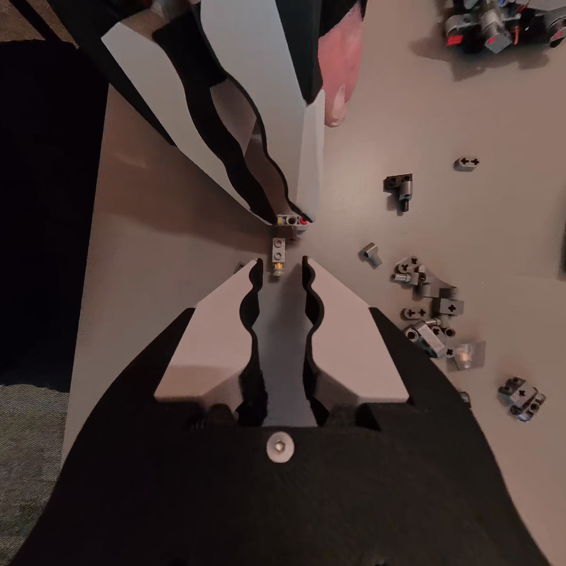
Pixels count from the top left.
How far away does pixel (549,525) sit from the point where this was shot (metres)? Leave out the unit.
Answer:
0.163
Which is closest to the camera between pixel (346,352) and pixel (345,213)?
Answer:
pixel (346,352)
Next: depth of pixel (427,124) minus depth of pixel (208,142). (Unit: metres) Leave out the unit.
Answer:
0.059
How far does the camera sit from pixel (221,115) (metres)? Leave out the unit.
Answer:
0.116
Say the depth of pixel (446,323). (Unit: metres) Leave out the unit.
Answer:
0.157
